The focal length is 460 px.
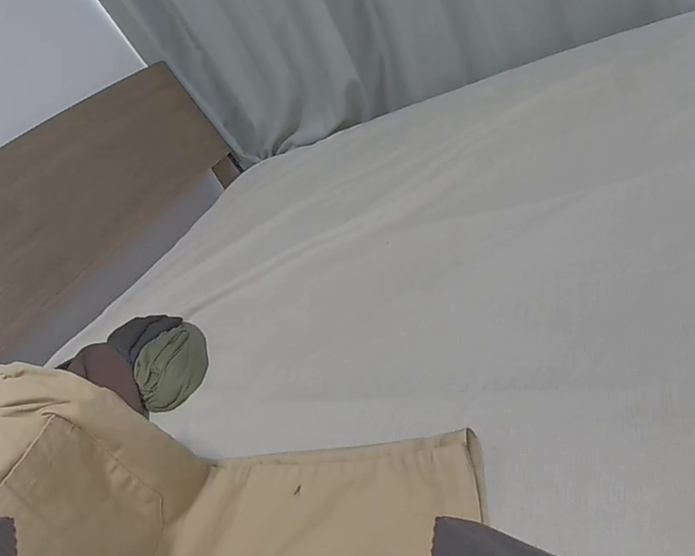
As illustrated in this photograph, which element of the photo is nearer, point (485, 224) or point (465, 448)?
point (465, 448)

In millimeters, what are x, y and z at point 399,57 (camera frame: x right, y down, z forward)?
(156, -570, 1161)

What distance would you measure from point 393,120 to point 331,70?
0.240 m

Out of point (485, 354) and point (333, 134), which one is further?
point (333, 134)

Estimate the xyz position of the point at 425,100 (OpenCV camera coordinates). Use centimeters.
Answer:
(22.1, -46.8, 121.1)

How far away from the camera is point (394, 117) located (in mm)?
1173

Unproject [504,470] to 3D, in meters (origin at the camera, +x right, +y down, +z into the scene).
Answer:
(0.104, 0.119, 0.280)

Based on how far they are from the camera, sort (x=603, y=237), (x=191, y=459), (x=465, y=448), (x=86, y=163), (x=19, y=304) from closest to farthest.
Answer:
(x=465, y=448) < (x=191, y=459) < (x=603, y=237) < (x=19, y=304) < (x=86, y=163)

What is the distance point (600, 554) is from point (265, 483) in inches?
10.00

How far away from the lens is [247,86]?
1.345 meters

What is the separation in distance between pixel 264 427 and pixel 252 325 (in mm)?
206

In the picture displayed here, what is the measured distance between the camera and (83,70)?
3.806 feet

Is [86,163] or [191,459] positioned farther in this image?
[86,163]

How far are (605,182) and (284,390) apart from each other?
411 mm

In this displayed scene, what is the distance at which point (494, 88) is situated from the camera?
973 millimetres

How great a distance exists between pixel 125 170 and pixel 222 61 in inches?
18.45

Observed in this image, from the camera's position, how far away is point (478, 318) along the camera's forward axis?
0.414 meters

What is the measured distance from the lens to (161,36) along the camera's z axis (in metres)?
1.281

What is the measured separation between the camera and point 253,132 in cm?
143.2

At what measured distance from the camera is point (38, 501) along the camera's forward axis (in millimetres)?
239

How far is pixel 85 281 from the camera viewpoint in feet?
3.380

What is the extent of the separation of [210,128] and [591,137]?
3.933ft

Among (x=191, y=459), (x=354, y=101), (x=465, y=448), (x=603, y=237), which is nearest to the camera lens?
(x=465, y=448)
